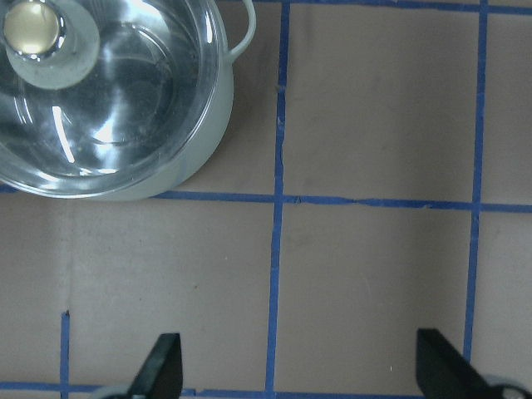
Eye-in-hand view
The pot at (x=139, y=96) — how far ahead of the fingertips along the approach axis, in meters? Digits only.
0.250

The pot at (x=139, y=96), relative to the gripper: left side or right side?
left

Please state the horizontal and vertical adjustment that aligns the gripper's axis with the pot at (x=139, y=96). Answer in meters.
left: 0.144 / up: 0.137

